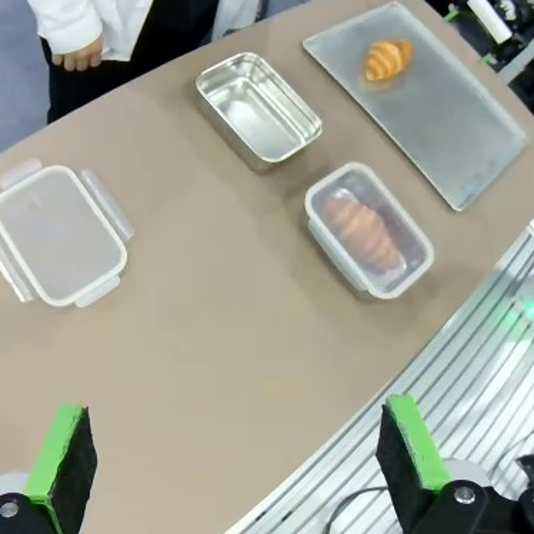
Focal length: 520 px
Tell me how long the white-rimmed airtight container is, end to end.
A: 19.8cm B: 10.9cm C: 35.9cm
A
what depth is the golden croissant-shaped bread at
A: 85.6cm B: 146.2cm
A
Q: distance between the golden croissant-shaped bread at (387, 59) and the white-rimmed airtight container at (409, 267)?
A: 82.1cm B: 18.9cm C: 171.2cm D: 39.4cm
D
